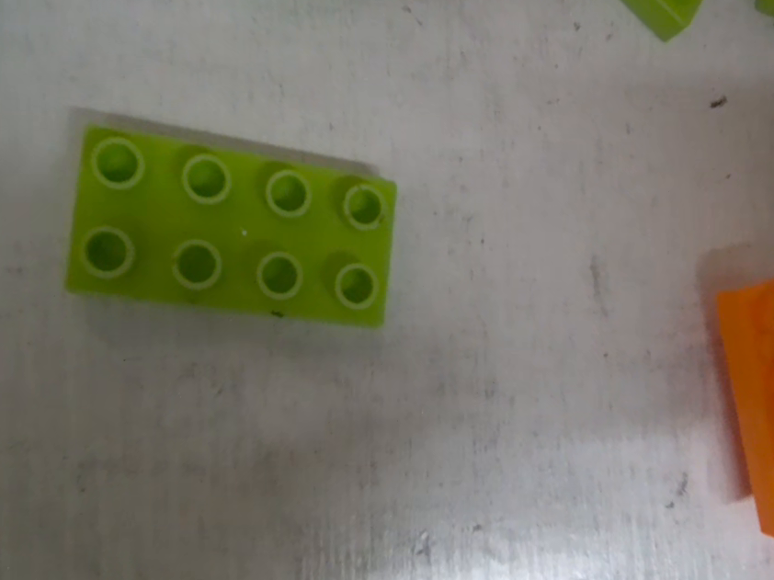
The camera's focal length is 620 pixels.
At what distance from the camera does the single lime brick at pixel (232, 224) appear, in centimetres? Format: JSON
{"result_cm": 12.6}
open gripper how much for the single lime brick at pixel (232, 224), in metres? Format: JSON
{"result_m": 0.031}
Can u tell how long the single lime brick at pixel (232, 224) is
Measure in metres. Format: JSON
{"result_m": 0.062}
